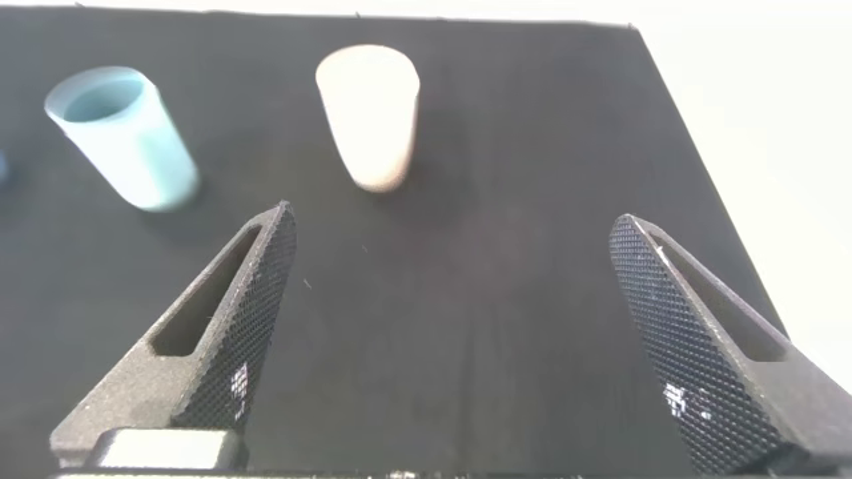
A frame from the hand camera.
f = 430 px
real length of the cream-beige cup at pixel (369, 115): 0.126 m
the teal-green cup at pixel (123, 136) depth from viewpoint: 0.329 m
